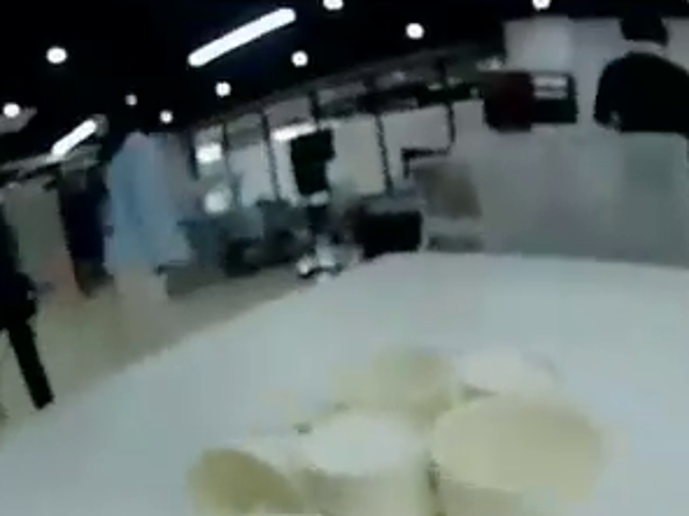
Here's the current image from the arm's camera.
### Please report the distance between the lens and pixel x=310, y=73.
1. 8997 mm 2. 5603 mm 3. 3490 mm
2. 5603 mm

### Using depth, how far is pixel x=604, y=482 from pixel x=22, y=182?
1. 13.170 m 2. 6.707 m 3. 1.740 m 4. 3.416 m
2. 6.707 m

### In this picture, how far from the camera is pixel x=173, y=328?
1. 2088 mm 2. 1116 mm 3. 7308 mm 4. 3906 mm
4. 3906 mm

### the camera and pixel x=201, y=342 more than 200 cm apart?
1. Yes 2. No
2. No

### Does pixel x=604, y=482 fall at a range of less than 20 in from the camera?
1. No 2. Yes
2. Yes

